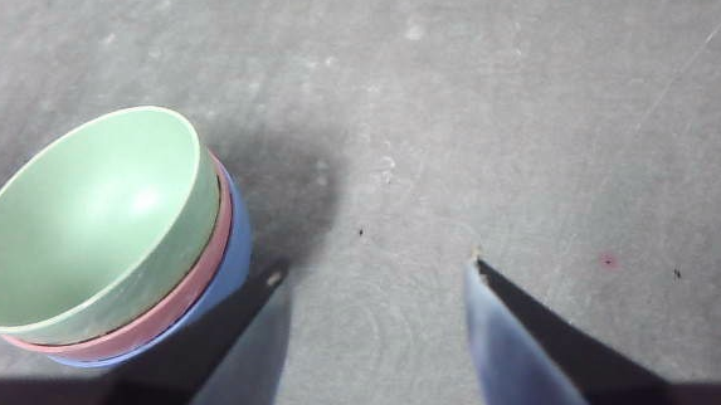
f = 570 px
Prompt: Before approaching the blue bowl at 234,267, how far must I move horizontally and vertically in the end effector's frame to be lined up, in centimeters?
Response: In the gripper's own frame, pointing the fingers straight at the blue bowl at 234,267 calls for a shift of 8.6 centimeters left and 10.8 centimeters down.

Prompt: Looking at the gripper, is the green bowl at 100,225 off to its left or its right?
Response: To reach the green bowl at 100,225, the hand has to go left.

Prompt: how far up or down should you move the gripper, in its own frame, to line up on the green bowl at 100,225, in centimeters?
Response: The gripper's vertical error to the green bowl at 100,225, expressed in its own frame, is 11.1 centimeters down.

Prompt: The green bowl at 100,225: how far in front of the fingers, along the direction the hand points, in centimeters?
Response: The approach-axis offset between the TCP and the green bowl at 100,225 is 23.6 centimeters.

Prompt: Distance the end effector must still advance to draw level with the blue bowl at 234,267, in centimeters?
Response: Along the gripper's pointing direction, the blue bowl at 234,267 lies ahead of the fingertips by 17.6 centimeters.

